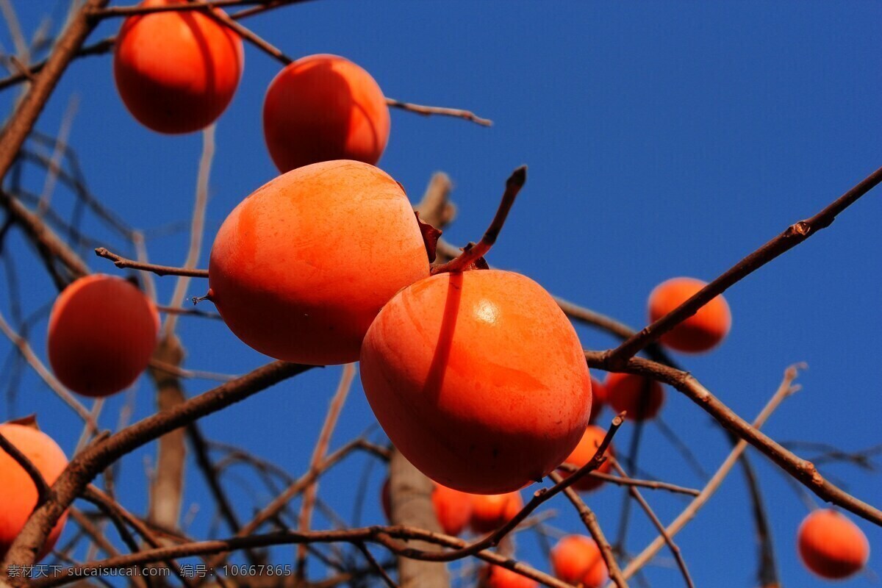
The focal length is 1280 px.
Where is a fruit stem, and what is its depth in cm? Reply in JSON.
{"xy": [491, 230], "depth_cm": 38.1}
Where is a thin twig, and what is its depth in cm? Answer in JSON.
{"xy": [716, 477], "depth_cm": 68.7}
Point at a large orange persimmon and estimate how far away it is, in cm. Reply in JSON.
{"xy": [477, 379], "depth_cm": 39.7}
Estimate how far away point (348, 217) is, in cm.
42.3
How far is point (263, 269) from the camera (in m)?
0.420
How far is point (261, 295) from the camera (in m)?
0.421
